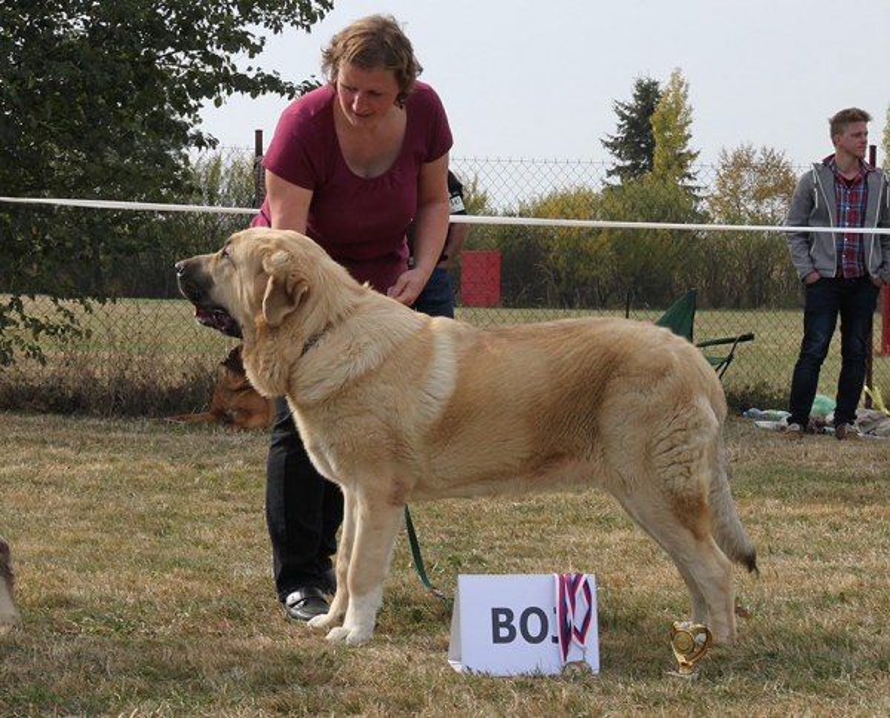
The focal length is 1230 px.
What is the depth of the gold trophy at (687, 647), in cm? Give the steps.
Opposite edges: (690, 621), (690, 680)
Real size ≈ 18.2 cm
Size in the image = 680 - 621 = 59 px
Distance from the camera = focal length × real size / size in the image = 1230 × 18.2 / 59 = 379.4 cm
